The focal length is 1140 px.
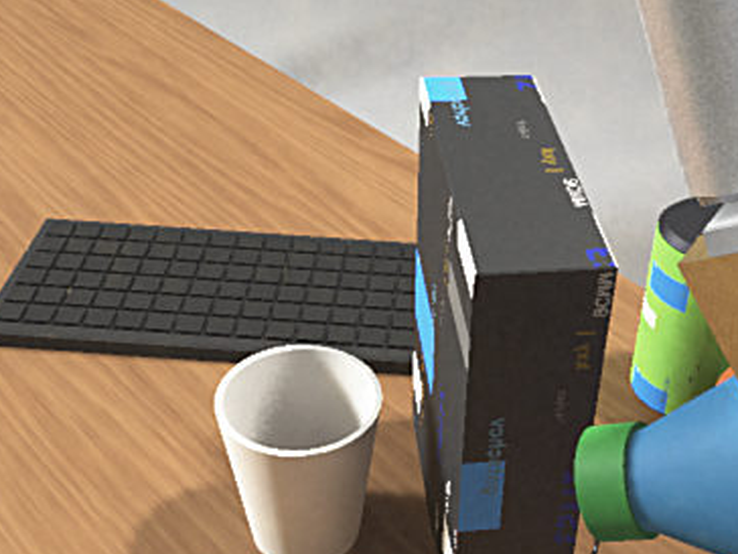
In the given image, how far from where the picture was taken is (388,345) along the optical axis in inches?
27.82

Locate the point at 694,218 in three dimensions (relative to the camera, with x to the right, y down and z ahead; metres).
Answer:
(0.181, -0.033, 0.625)

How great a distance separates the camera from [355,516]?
1.893 feet

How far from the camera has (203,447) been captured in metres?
0.656

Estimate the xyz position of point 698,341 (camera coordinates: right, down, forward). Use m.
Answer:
(0.185, 0.036, 0.629)

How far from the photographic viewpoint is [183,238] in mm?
805

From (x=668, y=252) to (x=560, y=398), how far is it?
0.636 ft

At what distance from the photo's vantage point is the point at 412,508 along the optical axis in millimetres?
615

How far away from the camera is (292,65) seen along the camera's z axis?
2682mm

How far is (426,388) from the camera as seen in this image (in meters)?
0.588

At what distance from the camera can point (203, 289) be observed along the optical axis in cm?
75.1

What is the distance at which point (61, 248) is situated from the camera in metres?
0.792

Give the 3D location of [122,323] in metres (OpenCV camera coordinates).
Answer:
(-0.153, 0.029, 0.722)
